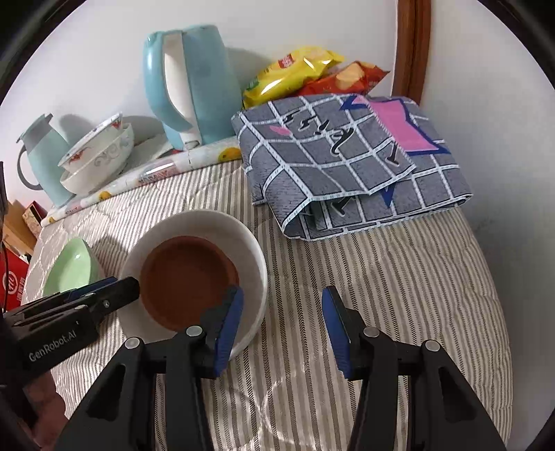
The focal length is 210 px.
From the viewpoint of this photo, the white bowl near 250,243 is 5.7 inches away.
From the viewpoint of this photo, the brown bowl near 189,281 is 5.7 inches away.
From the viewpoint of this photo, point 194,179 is 10.7 inches away.
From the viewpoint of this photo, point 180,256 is 5.8 inches away.
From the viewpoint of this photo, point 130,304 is 5.0 inches away.
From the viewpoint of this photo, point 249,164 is 8.9 inches away.
